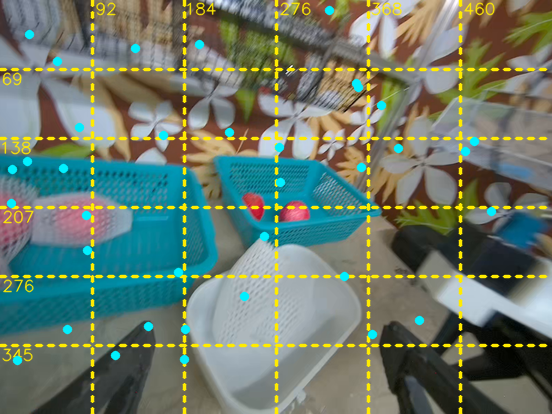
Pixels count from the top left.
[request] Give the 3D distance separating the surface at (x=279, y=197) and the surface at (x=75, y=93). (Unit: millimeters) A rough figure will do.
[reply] They're about 488 millimeters apart.
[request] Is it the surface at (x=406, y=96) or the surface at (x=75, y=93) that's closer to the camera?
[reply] The surface at (x=75, y=93), I think.
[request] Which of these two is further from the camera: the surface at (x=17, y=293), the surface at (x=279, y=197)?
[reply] My answer is the surface at (x=279, y=197).
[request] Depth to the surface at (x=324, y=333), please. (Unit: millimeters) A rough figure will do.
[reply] Maybe 381 millimeters.
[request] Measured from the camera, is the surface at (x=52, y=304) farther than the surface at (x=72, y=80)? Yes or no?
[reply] no
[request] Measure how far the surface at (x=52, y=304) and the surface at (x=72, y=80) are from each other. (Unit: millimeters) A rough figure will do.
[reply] Approximately 337 millimeters.
